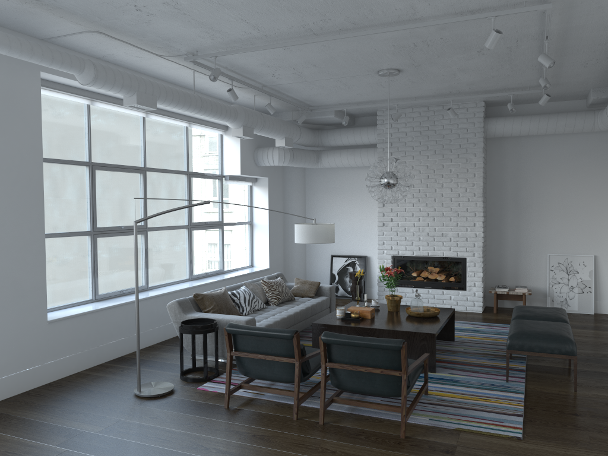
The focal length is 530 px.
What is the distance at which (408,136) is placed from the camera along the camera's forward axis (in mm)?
8406

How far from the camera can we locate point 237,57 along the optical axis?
553 cm

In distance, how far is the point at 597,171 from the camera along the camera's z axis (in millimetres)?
7884

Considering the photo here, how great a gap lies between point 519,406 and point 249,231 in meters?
21.3

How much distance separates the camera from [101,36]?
4.82 metres

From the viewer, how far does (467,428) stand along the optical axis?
3.86m

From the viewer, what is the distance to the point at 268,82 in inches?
263

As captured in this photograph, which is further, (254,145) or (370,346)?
(254,145)

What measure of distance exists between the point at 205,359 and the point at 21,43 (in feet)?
10.1

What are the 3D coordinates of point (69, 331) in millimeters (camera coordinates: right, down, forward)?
(-2329, 1024, 5235)

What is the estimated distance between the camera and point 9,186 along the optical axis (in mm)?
4618

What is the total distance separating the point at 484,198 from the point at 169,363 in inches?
215

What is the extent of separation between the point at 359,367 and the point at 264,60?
135 inches

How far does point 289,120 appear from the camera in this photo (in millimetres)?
8786

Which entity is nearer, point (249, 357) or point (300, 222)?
point (249, 357)

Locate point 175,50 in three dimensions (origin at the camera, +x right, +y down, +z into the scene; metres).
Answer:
(-1.28, -1.78, 5.26)

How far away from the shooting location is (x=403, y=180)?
599 cm

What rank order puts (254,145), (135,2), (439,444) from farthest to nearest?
(254,145) → (135,2) → (439,444)

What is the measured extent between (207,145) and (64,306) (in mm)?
37033

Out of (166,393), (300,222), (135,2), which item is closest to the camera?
(135,2)

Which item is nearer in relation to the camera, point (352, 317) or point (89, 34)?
point (89, 34)

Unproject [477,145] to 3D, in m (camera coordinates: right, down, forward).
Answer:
(2.63, -1.25, 7.99)

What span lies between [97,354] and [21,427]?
1565mm
